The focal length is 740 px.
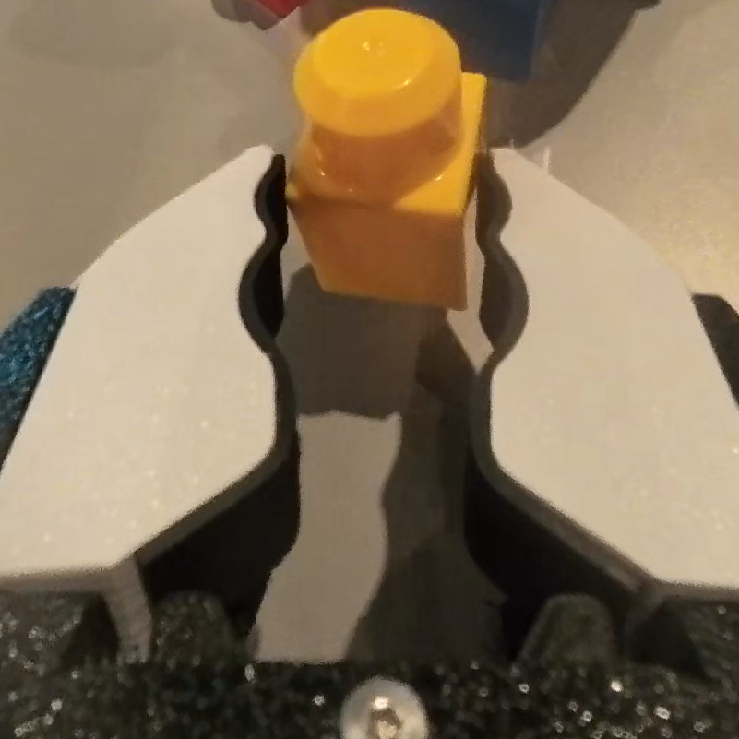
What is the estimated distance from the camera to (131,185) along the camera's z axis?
0.203 m

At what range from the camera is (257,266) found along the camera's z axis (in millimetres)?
97

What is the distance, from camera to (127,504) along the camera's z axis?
2.85 inches

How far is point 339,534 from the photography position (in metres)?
0.174

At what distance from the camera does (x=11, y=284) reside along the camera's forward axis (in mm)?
199

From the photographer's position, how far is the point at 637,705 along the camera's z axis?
0.187 feet

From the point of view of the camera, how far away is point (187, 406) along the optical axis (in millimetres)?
80
